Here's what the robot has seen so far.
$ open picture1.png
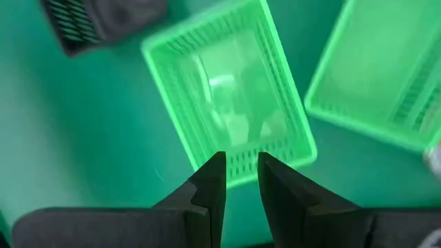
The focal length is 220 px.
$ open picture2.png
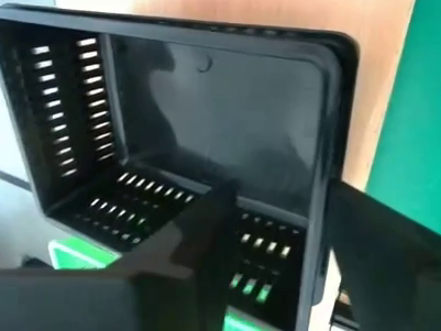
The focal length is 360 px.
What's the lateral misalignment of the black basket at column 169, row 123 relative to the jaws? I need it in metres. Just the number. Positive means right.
-0.058
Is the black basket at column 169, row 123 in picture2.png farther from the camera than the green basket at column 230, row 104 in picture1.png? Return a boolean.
False
